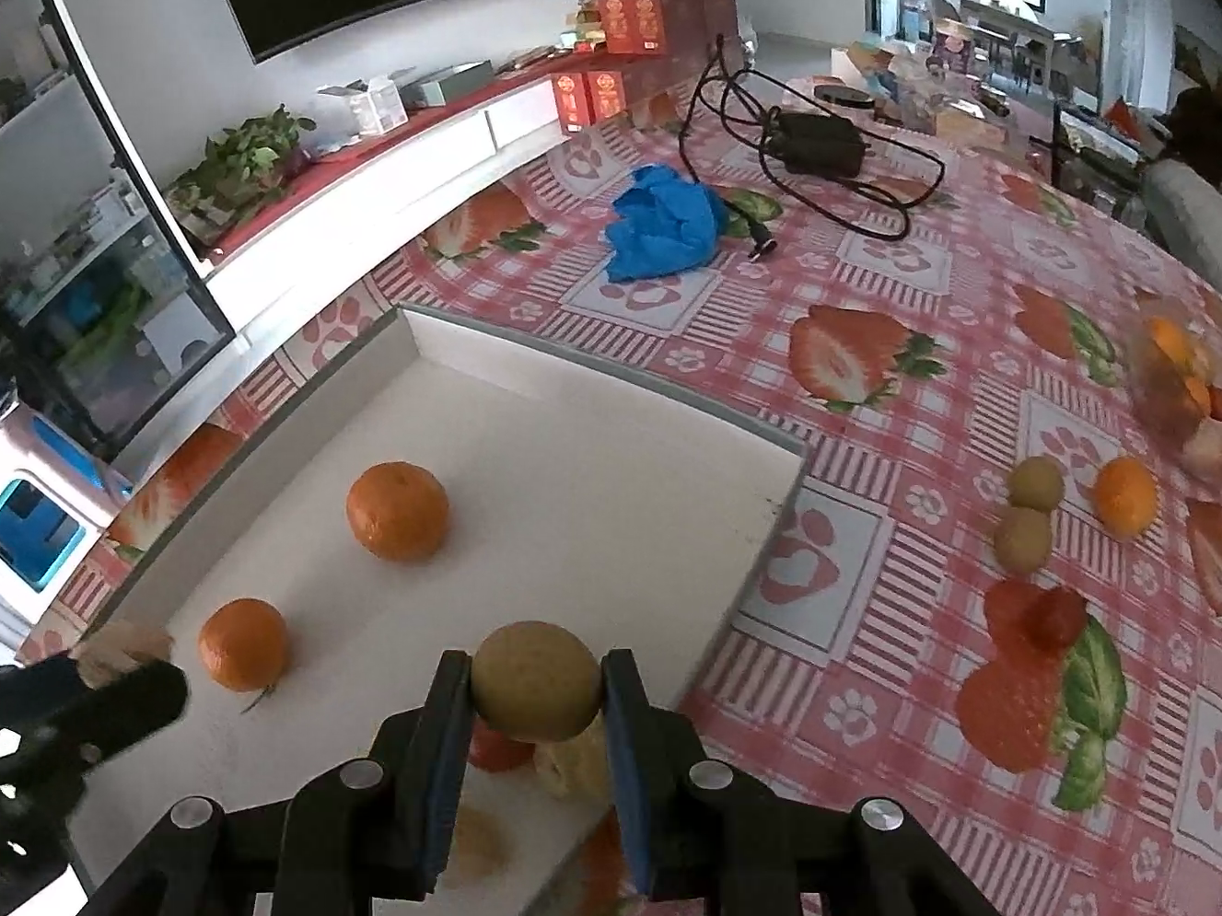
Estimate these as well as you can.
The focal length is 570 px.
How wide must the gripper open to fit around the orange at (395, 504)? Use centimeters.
3.8 cm
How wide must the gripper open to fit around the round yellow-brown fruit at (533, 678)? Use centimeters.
2.6 cm
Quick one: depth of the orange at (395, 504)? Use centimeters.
19.6 cm
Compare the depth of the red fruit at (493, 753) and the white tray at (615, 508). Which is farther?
the white tray
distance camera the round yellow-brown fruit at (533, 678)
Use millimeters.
109 mm
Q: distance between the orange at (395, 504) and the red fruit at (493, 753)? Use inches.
3.6 in
